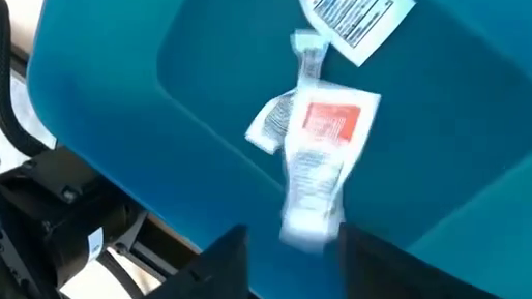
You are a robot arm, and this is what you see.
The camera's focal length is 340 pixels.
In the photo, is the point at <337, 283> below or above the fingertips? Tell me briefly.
In the photo, the point at <337, 283> is below the fingertips.
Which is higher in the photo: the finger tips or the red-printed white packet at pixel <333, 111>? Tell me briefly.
In the photo, the red-printed white packet at pixel <333, 111> appears higher than the finger tips.
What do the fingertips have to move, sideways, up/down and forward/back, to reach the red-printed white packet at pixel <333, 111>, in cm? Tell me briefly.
2.4 cm to the right, 3.1 cm up and 5.7 cm forward, relative to the hand.
